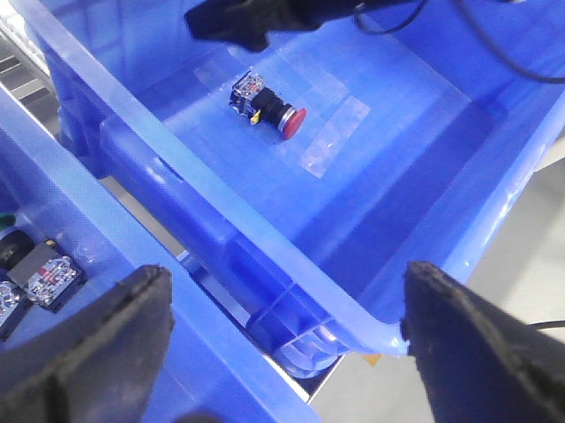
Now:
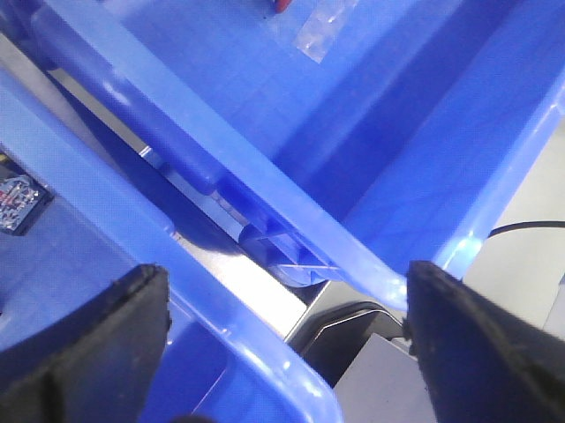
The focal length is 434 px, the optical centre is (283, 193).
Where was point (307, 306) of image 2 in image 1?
[310, 395]
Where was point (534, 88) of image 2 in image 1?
[490, 181]
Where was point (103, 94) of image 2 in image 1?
[145, 177]
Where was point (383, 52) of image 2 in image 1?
[375, 170]
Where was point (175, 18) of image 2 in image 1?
[202, 143]
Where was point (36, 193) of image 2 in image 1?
[74, 272]
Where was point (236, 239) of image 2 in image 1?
[243, 325]
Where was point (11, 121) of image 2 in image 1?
[79, 184]
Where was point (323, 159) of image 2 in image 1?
[325, 257]
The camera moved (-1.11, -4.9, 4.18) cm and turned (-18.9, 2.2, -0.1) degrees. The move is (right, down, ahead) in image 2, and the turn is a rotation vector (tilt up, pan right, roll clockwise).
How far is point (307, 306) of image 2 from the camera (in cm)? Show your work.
Match in image 1: (310, 395)
Lens distortion: small
Without the rotation = (310, 395) rotated by (18.9, -2.2, 0.1) degrees = (291, 239)
Parallax in y = 239 − 306 = -67 px
Pixels from centre = 239 − 193 = 46 px
Depth = (focal length × move down − pixels from centre × move ahead) / parallax = (434 × (-4.9) − 46 × 4.18) / (-67) = (-2126.6 − 192.28) / (-67) = -2318.88 / (-67) = 34.6 cm
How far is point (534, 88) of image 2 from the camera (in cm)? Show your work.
Match in image 1: (490, 181)
Lens distortion: small
Without the rotation = (490, 181) rotated by (18.9, -2.2, 0.1) degrees = (483, 33)
Parallax in y = 33 − 88 = -55 px
Pixels from centre = 33 − 193 = -160 px
Depth = (focal length × move down − pixels from centre × move ahead) / parallax = (434 × (-4.9) − (-160) × 4.18) / (-55) = (-2126.6 − (-668.8)) / (-55) = -1457.8 / (-55) = 26.5 cm
